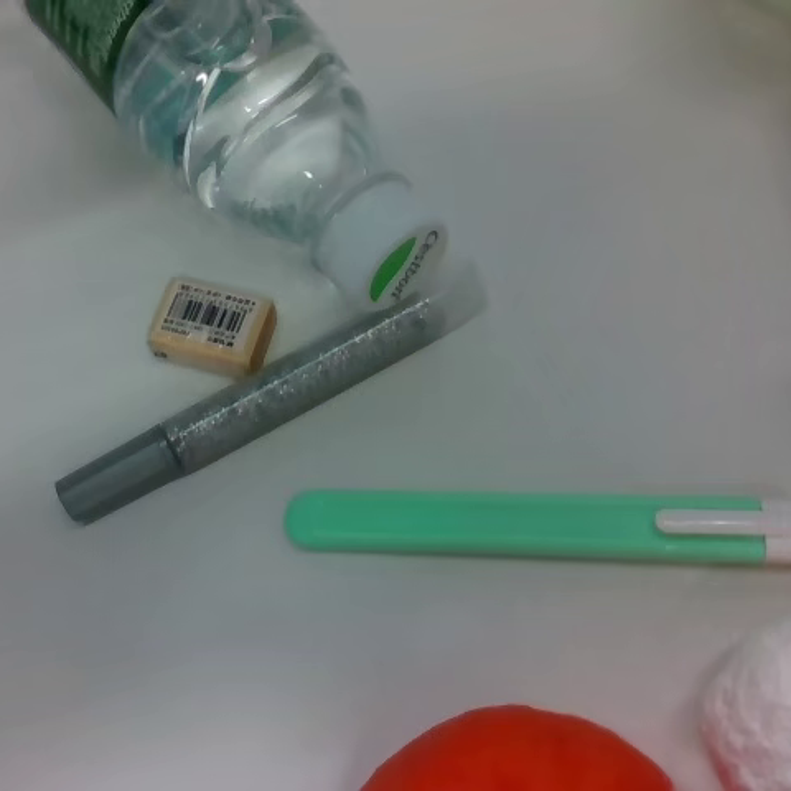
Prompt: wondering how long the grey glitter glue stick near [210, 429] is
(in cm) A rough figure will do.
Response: 13 cm.

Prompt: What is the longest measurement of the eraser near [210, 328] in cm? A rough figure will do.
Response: 3 cm.

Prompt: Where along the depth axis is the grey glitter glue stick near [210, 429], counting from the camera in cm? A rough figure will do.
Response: 27 cm.

